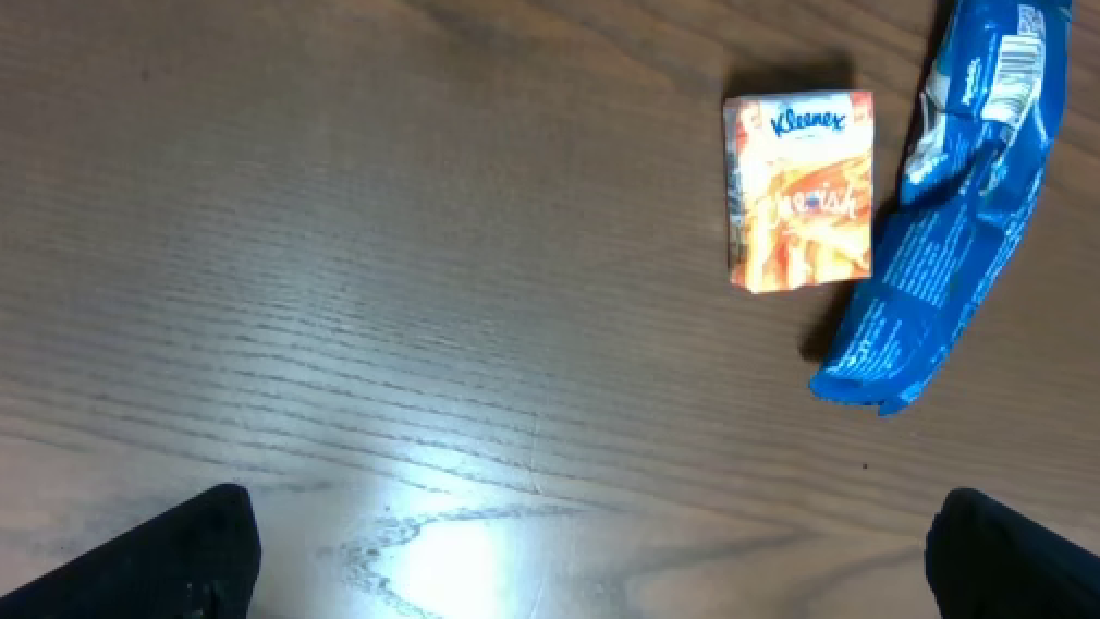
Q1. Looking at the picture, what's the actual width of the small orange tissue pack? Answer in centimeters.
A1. 5.5 cm

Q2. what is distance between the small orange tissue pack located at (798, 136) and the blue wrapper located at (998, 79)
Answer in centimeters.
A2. 8.6 cm

